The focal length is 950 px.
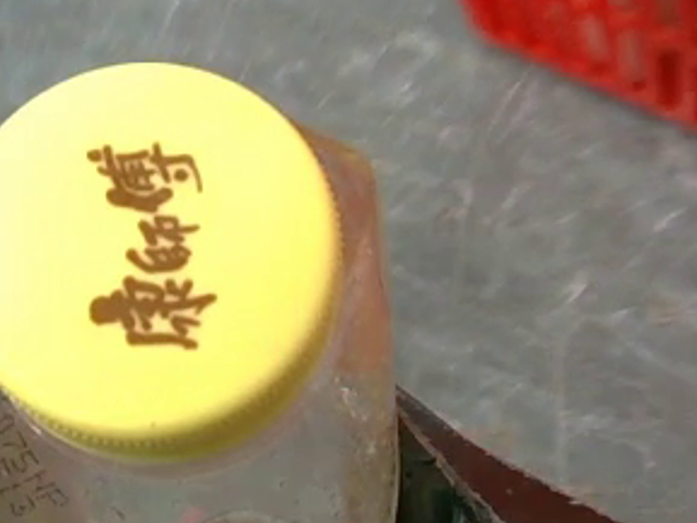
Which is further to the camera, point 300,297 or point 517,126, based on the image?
point 517,126

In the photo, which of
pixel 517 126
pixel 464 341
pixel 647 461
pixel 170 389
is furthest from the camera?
pixel 517 126

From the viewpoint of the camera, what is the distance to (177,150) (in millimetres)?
69

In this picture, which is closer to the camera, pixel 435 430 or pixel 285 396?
pixel 285 396

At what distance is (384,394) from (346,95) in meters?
0.33

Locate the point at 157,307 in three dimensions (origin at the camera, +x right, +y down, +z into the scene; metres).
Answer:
(-0.013, 0.003, 0.065)

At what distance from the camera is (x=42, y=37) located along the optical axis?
19.57 inches

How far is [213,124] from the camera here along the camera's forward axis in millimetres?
70

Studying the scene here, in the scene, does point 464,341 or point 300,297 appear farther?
point 464,341

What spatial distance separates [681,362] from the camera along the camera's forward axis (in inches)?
13.74

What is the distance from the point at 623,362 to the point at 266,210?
1.001 feet

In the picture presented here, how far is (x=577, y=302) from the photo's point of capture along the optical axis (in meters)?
0.37

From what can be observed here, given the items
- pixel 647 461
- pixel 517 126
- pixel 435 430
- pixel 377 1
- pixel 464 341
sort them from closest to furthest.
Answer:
pixel 435 430, pixel 647 461, pixel 464 341, pixel 517 126, pixel 377 1

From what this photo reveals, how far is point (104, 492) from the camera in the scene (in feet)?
0.31

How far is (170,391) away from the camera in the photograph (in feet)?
0.21

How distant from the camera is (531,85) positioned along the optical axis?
41.0 centimetres

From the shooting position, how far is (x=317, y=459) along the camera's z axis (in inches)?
3.81

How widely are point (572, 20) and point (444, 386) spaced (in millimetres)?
139

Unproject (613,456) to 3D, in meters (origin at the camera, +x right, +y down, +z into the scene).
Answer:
(0.089, 0.067, 0.340)

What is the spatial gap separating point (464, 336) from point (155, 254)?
0.31 metres

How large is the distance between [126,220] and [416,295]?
1.044ft

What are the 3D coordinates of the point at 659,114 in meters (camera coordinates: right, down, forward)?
(0.118, -0.056, 0.390)

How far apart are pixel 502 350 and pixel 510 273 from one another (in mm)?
31
